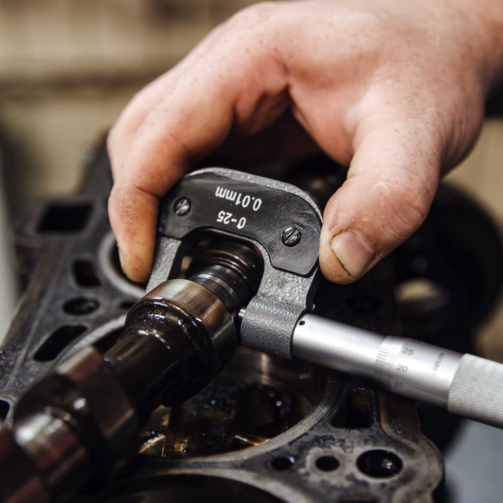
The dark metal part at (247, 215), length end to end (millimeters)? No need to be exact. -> 49 millimetres
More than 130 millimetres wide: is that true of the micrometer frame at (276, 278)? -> no
